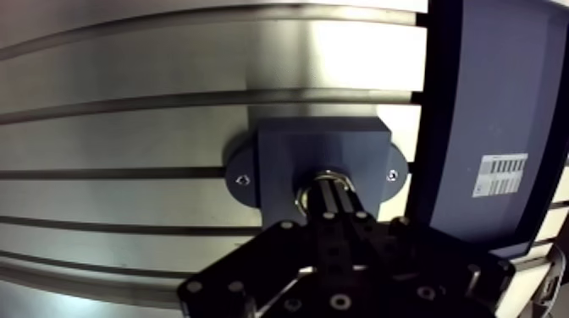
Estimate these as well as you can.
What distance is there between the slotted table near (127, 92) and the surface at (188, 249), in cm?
The estimated distance from the surface at (188, 249) to the slotted table near (127, 92) is 12.7 cm.
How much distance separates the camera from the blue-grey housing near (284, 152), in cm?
The depth of the blue-grey housing near (284, 152) is 17.7 cm.
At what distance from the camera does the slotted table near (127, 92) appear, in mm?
Looking through the camera, the slotted table near (127, 92) is about 184 mm away.
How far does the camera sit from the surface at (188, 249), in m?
The surface at (188, 249) sits 0.242 m from the camera.
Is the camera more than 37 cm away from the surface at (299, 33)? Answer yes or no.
No.
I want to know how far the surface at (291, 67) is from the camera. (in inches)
In this image, the depth of the surface at (291, 67) is roughly 7.1 in.
